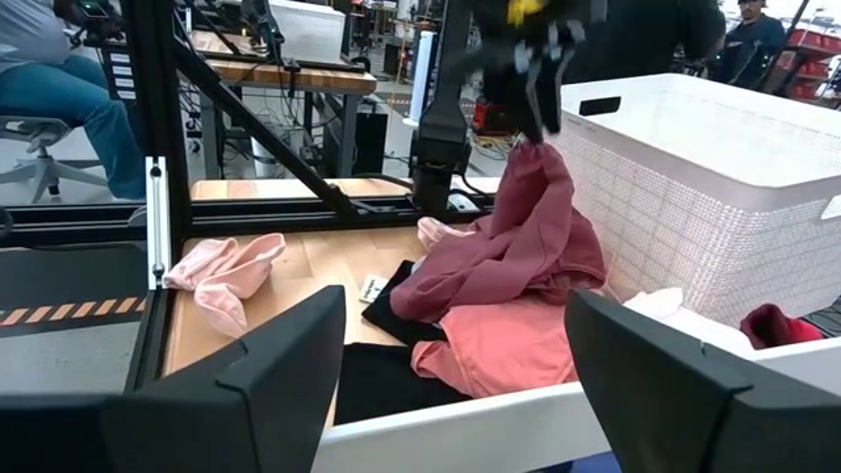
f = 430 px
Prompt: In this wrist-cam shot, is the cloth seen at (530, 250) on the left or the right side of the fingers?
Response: right

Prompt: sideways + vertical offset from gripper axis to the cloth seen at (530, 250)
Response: 9.2 cm to the right / 9.6 cm down

